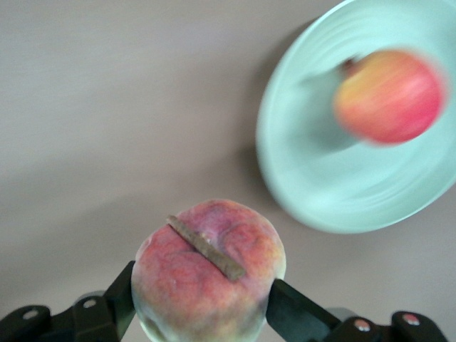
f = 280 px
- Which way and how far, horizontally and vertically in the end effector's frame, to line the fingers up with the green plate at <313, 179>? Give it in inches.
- Right 3.9 inches, then up 1.5 inches
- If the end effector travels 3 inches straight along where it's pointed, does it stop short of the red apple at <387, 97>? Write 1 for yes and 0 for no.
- 0
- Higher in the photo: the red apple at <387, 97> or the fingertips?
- The red apple at <387, 97>
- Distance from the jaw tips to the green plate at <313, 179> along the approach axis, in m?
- ~0.124 meters
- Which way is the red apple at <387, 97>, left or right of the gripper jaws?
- Right
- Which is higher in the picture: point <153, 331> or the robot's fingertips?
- The robot's fingertips
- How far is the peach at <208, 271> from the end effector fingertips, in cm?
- ~5.7 centimeters
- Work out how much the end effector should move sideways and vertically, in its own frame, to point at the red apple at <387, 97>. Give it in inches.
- Right 5.3 inches, then up 4.4 inches
